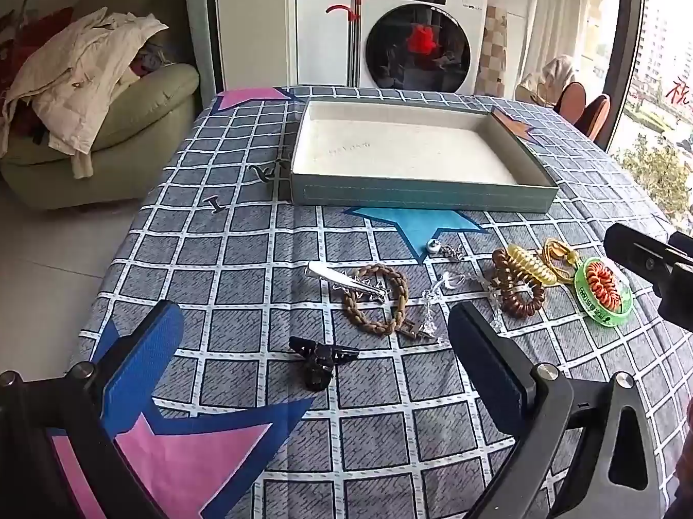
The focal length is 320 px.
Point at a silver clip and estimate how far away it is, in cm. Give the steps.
Pixel: (315, 267)
Edge pixels: (307, 265), (386, 298)
Apparent size = √((386 - 307)² + (298 - 265)²) = 86 px
True size ≈ 6.5 cm
Distance from the camera = focal length · true size / apparent size = 320 · 6.5 / 86 = 24.2 cm
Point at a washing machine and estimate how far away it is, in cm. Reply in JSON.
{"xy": [423, 19], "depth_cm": 114.9}
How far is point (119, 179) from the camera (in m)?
0.978
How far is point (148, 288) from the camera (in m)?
0.230
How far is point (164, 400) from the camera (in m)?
0.161
